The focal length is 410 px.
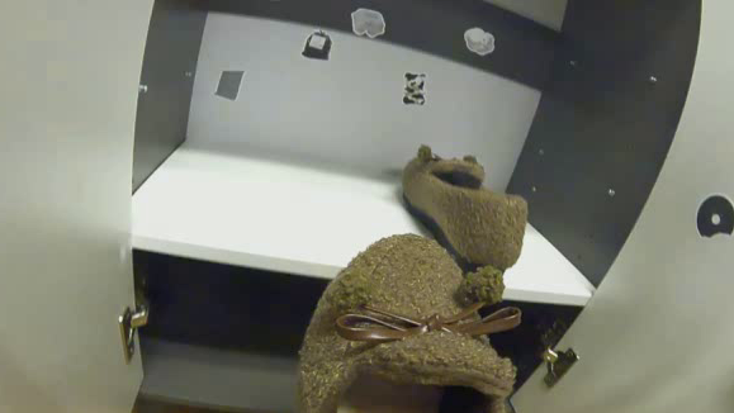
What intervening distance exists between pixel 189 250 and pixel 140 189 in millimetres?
116

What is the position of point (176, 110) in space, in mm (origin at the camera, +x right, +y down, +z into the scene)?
(-235, -143, 460)

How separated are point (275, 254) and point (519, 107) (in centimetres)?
48.3

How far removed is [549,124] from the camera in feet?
1.95

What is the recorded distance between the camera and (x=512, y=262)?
356 millimetres

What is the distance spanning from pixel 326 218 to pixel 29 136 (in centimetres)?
32.7

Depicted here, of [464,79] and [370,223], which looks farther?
[464,79]

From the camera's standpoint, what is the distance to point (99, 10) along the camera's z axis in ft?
0.51

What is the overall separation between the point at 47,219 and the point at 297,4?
18.52 inches

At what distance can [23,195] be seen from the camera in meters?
0.13

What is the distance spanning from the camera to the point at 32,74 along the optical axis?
118mm

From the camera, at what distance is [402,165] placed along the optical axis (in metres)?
0.63

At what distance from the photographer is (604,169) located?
477 millimetres

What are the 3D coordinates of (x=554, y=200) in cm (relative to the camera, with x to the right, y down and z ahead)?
(28.3, -1.4, 56.5)

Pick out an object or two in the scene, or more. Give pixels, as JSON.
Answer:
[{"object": "thin ribbon bow", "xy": [427, 327]}]

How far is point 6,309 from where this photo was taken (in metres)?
0.12

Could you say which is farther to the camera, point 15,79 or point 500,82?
point 500,82
